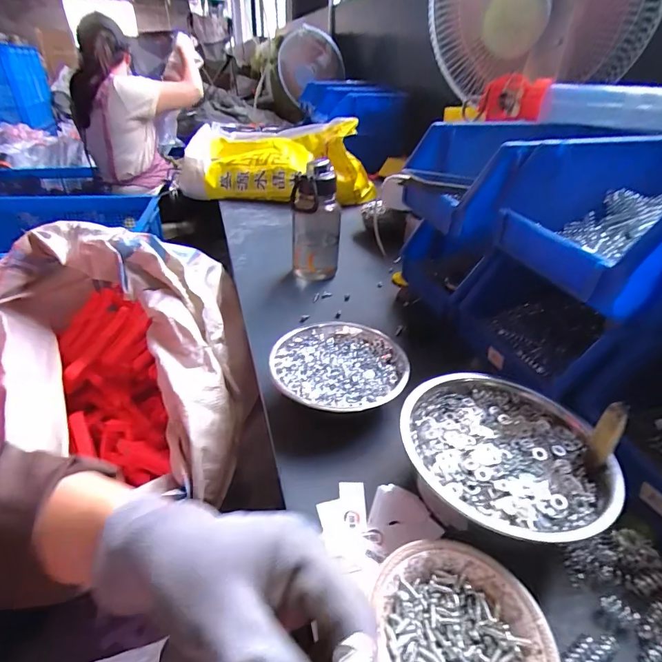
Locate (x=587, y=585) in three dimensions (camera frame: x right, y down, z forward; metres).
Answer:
(0.214, 0.213, 0.326)

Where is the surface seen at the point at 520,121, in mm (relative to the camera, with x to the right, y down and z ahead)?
(325, -359, 671)

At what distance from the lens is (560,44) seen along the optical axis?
2.961ft

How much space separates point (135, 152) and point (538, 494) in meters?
1.695

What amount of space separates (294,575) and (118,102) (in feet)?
5.479

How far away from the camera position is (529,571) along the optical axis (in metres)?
0.333

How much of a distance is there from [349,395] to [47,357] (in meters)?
0.528

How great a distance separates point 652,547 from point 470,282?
0.349 m

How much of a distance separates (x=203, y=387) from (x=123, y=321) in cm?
35.9

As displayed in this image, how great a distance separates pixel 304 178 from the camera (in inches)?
27.23

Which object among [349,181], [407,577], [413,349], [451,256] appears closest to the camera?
[407,577]

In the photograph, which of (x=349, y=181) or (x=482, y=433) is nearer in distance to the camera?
(x=482, y=433)

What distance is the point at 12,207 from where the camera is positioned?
4.987ft

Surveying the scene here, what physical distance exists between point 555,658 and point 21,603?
0.362m

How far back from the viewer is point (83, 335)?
80.6cm

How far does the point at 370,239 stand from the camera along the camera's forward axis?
96.4 centimetres

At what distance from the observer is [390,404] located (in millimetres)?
489

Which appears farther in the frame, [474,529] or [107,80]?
[107,80]

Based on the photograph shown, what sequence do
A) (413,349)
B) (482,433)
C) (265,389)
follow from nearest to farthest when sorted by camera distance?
(482,433) → (265,389) → (413,349)

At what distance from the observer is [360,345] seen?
0.539 meters

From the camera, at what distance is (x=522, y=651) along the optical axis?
0.861ft

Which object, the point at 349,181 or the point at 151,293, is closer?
the point at 151,293

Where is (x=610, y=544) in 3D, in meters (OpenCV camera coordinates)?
(0.246, 0.188, 0.343)
